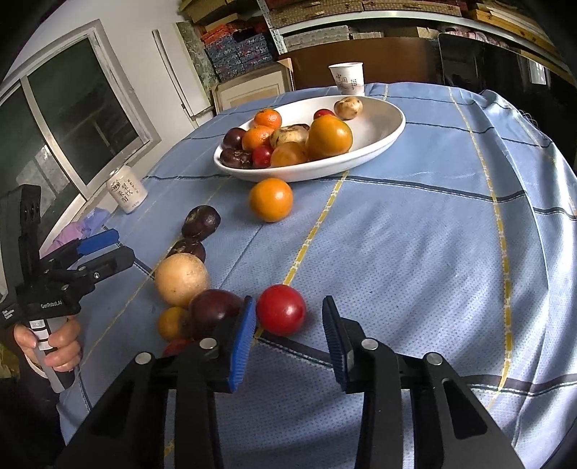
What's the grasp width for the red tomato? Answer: Approx. 2.9 centimetres.
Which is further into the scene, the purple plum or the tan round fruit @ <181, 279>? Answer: The tan round fruit.
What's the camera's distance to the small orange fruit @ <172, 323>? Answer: Approx. 13.6 centimetres.
